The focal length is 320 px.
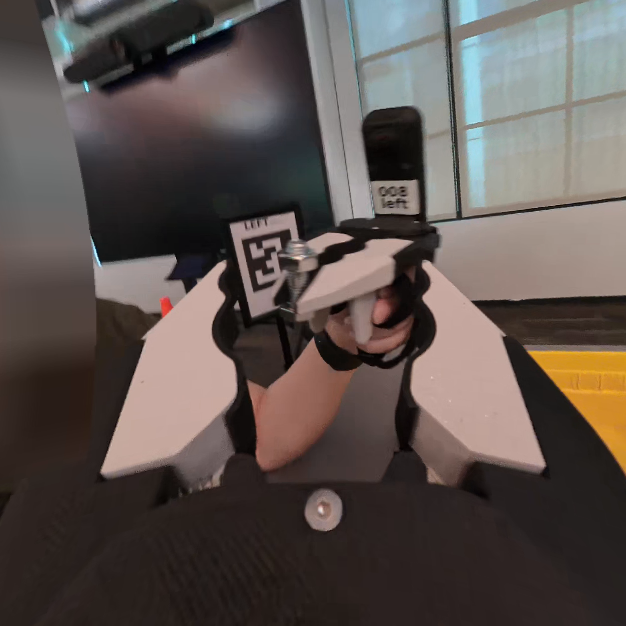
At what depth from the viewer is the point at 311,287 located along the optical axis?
0.504 ft

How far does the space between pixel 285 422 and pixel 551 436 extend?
14.43 inches

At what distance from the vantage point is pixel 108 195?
190.5 cm

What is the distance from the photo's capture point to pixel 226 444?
74 mm

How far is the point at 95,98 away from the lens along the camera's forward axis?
1691 mm

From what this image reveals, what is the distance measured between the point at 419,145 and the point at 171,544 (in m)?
0.25

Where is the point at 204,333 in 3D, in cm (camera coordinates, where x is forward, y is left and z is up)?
(9.2, 3.0, -0.5)

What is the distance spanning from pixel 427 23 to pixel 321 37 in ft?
2.63

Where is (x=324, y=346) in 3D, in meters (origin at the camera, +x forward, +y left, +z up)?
(0.331, -0.012, -0.033)

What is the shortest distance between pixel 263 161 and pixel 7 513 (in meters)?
1.60

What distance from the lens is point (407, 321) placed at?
10.00 inches

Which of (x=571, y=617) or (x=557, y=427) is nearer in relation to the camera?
(x=571, y=617)

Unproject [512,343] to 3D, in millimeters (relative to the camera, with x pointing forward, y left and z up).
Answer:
(84, -53, -8)

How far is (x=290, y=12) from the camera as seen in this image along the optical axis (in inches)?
46.49

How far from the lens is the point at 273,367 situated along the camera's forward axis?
88.95 inches

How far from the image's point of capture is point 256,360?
96.01 inches

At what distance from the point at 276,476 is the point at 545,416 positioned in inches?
17.41

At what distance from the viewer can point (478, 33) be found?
2.11 meters

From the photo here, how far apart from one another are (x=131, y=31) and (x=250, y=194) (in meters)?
0.84
